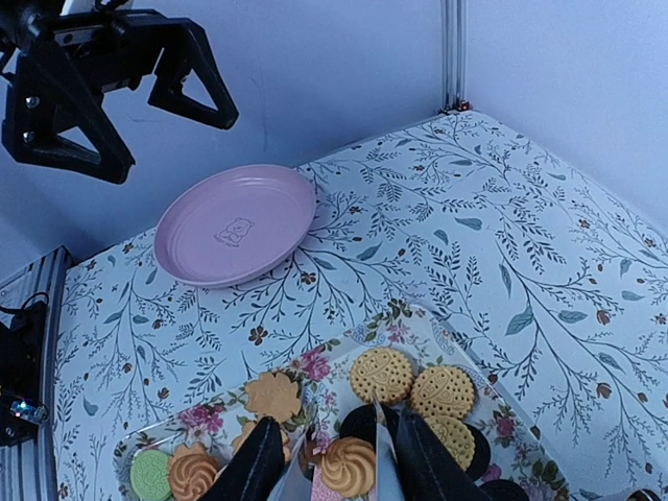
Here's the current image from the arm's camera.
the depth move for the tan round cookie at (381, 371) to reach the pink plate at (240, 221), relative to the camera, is farther
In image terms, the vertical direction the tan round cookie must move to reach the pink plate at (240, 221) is up.
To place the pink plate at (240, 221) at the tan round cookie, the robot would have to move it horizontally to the right in the image.
